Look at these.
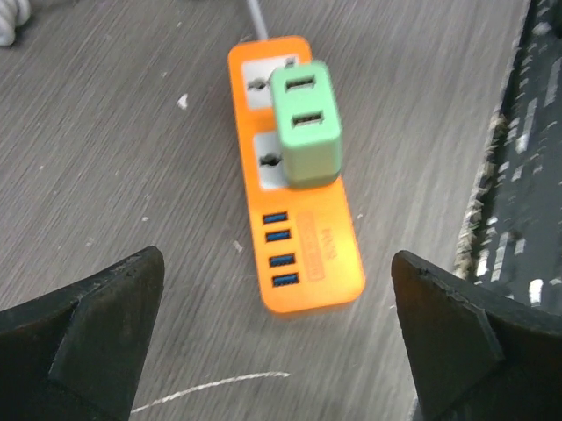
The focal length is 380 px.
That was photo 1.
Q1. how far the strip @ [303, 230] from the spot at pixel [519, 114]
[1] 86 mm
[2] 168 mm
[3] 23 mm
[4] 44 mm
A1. [2] 168 mm

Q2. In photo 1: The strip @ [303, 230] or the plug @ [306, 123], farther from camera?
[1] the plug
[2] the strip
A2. [2] the strip

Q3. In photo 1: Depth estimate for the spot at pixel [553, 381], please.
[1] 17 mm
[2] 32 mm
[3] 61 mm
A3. [3] 61 mm

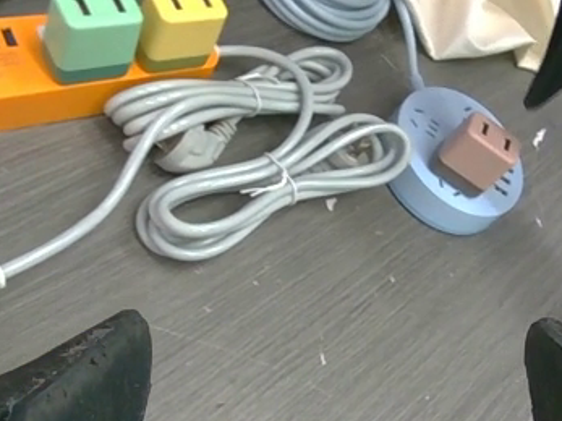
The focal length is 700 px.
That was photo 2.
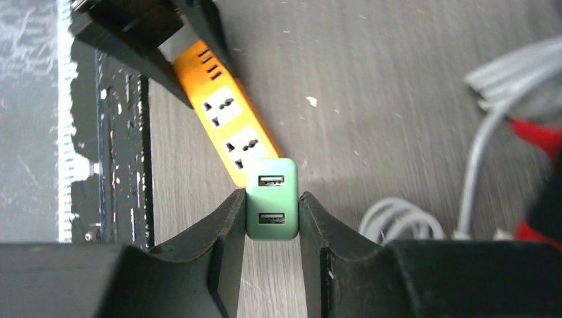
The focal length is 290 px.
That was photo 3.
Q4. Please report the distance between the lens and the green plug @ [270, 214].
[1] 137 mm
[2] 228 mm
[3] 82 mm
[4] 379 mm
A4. [1] 137 mm

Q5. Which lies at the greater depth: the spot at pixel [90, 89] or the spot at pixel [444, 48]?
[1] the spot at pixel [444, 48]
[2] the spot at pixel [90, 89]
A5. [2] the spot at pixel [90, 89]

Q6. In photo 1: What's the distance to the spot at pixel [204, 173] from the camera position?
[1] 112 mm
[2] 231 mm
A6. [2] 231 mm

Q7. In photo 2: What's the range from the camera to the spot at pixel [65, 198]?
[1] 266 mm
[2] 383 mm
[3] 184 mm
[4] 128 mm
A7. [2] 383 mm

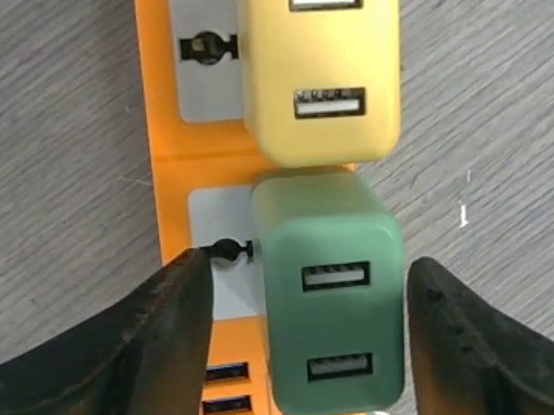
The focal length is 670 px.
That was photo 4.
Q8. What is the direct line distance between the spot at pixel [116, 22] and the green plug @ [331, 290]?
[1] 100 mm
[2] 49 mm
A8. [1] 100 mm

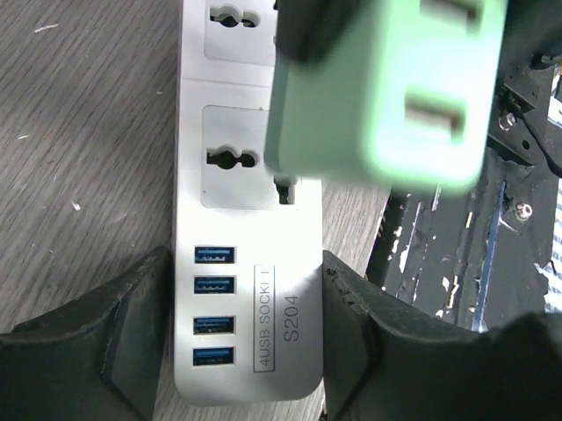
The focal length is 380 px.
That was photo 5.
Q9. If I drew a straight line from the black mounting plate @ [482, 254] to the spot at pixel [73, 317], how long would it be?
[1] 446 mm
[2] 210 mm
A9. [2] 210 mm

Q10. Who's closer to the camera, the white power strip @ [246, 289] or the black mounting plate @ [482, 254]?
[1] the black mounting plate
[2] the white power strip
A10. [2] the white power strip

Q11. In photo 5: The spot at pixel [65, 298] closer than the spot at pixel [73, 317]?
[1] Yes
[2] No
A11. [2] No

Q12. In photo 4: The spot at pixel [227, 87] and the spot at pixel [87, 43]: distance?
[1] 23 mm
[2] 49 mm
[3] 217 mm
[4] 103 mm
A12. [2] 49 mm

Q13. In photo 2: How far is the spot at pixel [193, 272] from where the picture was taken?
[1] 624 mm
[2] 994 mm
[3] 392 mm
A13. [3] 392 mm

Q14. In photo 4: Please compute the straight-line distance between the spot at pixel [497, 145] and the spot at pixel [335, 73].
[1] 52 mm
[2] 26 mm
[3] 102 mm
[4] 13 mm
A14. [3] 102 mm

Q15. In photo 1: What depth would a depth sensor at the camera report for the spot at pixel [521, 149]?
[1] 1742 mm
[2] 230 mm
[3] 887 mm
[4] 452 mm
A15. [2] 230 mm

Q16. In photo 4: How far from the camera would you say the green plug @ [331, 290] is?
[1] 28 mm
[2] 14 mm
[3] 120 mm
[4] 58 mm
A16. [3] 120 mm

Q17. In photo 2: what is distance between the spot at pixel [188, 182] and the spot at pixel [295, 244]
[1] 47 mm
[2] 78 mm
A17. [2] 78 mm

